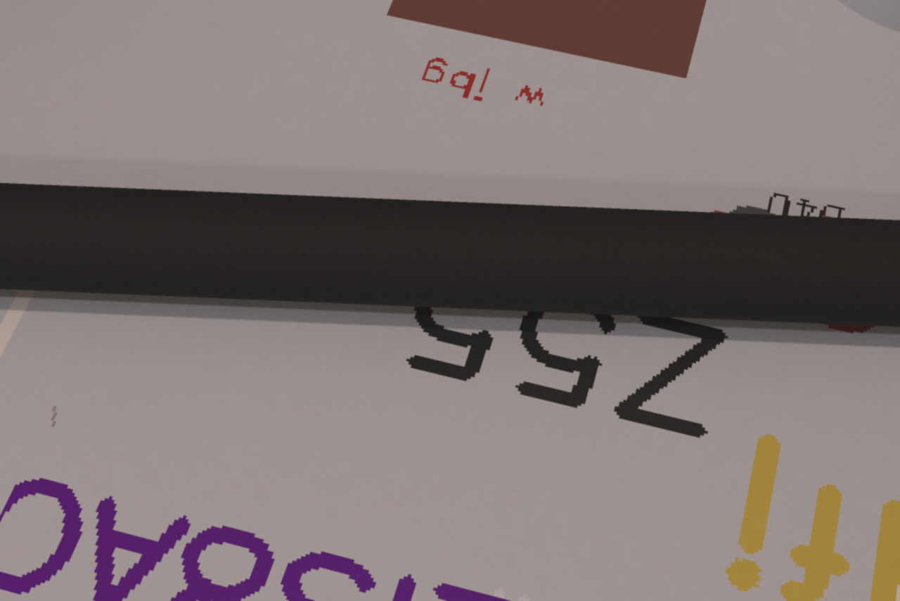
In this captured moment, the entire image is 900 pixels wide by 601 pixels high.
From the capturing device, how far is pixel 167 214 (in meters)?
0.359

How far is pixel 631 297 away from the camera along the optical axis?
360 mm

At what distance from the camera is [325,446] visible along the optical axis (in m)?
0.354

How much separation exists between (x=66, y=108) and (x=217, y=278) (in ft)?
0.267

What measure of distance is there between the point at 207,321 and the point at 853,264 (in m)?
0.148

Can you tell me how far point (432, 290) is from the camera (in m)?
0.360

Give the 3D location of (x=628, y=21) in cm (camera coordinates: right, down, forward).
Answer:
(4.8, -7.5, 43.2)

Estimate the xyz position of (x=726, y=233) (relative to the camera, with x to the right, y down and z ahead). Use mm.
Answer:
(62, -15, 359)

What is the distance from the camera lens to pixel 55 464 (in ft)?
1.150

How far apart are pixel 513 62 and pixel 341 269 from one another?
0.311ft

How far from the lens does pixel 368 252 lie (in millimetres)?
357

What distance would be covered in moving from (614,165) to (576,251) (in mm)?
53

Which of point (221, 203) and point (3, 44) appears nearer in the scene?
point (221, 203)

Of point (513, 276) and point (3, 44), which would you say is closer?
point (513, 276)

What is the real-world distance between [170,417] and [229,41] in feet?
0.382

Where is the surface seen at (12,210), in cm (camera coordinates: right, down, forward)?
(-9.8, -2.0, 35.9)

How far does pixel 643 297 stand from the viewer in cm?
36.0

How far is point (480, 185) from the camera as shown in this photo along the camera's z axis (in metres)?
0.398

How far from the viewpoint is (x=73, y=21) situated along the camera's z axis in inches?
16.86

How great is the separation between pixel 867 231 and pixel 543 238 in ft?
0.239
